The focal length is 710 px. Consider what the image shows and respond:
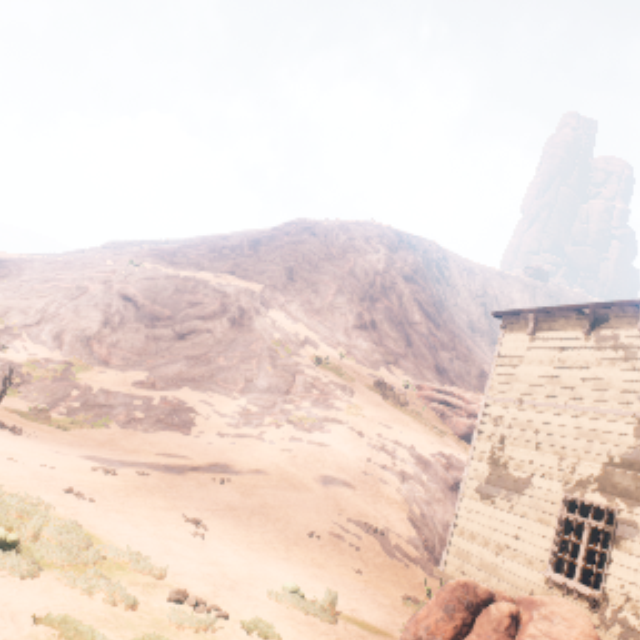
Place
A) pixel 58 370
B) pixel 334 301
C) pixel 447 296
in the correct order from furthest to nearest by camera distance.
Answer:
1. pixel 447 296
2. pixel 334 301
3. pixel 58 370

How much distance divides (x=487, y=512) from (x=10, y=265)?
52.1 meters

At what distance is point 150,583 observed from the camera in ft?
36.6

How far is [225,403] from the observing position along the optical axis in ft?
112

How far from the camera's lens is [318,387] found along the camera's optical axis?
36.8m

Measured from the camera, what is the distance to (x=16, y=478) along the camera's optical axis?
14832 millimetres

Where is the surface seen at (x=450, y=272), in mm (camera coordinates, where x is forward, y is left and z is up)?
(73424, -13195, 5138)

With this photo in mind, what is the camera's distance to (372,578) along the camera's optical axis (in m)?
19.4

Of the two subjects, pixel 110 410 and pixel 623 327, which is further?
pixel 110 410

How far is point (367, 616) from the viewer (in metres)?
14.6

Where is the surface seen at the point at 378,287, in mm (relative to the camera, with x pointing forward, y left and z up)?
(57916, -4675, 2795)

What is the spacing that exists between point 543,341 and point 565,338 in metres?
0.71

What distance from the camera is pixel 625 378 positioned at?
45.4 ft

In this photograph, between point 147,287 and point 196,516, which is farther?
point 147,287

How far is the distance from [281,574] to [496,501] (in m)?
4.83

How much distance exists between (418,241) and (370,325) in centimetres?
2252

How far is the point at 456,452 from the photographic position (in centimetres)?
3481

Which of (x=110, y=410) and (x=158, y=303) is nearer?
(x=110, y=410)

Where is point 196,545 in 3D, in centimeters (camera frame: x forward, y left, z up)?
(1533, 259, -459)

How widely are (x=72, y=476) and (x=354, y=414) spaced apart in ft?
59.0

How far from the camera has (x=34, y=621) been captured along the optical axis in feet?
25.8

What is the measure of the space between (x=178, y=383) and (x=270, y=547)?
1903 cm

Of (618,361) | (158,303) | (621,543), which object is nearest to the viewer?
(621,543)
